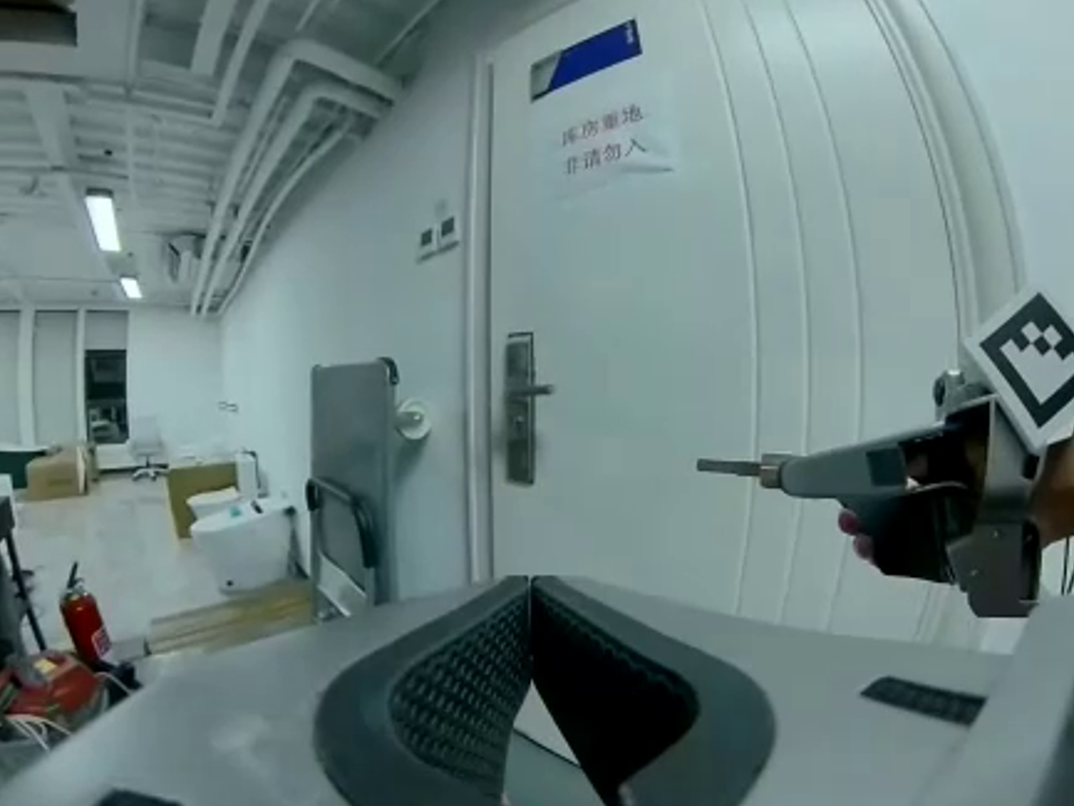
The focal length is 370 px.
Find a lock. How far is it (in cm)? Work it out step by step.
Location: (519, 407)
Endpoints: (528, 333), (528, 484)
Apparent span = 484 - 333 = 151 px
Physical span ≈ 33.6 cm
Depth = focal length * physical span / apparent span = 370 * 33.6 / 151 = 82.3 cm
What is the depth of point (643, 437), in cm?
65.5
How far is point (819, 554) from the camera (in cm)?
46.5
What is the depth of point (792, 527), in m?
0.494
